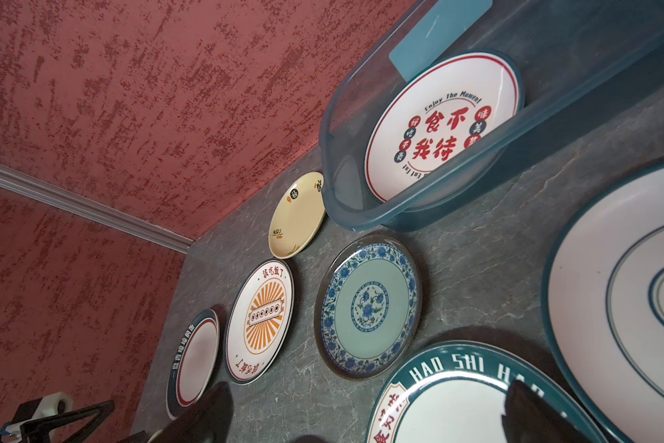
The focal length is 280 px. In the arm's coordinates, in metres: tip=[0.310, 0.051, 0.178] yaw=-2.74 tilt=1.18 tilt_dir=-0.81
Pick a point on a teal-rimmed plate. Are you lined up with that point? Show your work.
Teal-rimmed plate: at (653, 283)
Going straight down, the gripper lands at: (507, 416)
Gap right in the picture ≈ 0.108 m
Gap up in the picture ≈ 0.064 m
Picture right, in the arm's axes = (cos(yaw), sin(yaw)) = (cos(-2.74), sin(-2.74)) = (-0.920, -0.391)
Picture up, in the arm's axes = (-sin(yaw), cos(yaw)) = (0.391, -0.920)
Move = gap right · picture right + gap up · picture up = 0.108 · (-0.920, -0.391) + 0.064 · (0.391, -0.920) = (-0.074, -0.101) m
Target = tip + move = (0.310, 0.051) + (-0.074, -0.101) = (0.236, -0.050) m
Distance to move = √((-0.074)² + (-0.101)²) = 0.125 m
Lined up (within 0.02 m)? 0.125 ≥ 0.02, so no
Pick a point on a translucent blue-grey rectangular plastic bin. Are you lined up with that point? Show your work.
Translucent blue-grey rectangular plastic bin: at (570, 42)
Going straight down, the gripper lands at: (507, 416)
Gap right in the picture ≈ 0.146 m
Gap up in the picture ≈ 0.296 m
Picture right, in the arm's axes = (cos(yaw), sin(yaw)) = (cos(-2.74), sin(-2.74)) = (-0.920, -0.391)
Picture up, in the arm's axes = (-sin(yaw), cos(yaw)) = (0.391, -0.920)
Move = gap right · picture right + gap up · picture up = 0.146 · (-0.920, -0.391) + 0.296 · (0.391, -0.920) = (-0.019, -0.329) m
Target = tip + move = (0.310, 0.051) + (-0.019, -0.329) = (0.291, -0.278) m
Distance to move = √((-0.019)² + (-0.329)²) = 0.330 m
Lined up (within 0.02 m)? 0.330 ≥ 0.02, so no
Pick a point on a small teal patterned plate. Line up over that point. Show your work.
Small teal patterned plate: at (366, 315)
Going straight down, the gripper lands at: (507, 416)
Gap right in the picture ≈ -0.123 m
Gap up in the picture ≈ 0.096 m
Picture right, in the arm's axes = (cos(yaw), sin(yaw)) = (cos(-2.74), sin(-2.74)) = (-0.920, -0.391)
Picture up, in the arm's axes = (-sin(yaw), cos(yaw)) = (0.391, -0.920)
Move = gap right · picture right + gap up · picture up = -0.123 · (-0.920, -0.391) + 0.096 · (0.391, -0.920) = (0.151, -0.040) m
Target = tip + move = (0.310, 0.051) + (0.151, -0.040) = (0.461, 0.011) m
Distance to move = √(0.151² + (-0.040)²) = 0.156 m
Lined up before moving (within 0.02 m)? 0.156 ≥ 0.02, so no
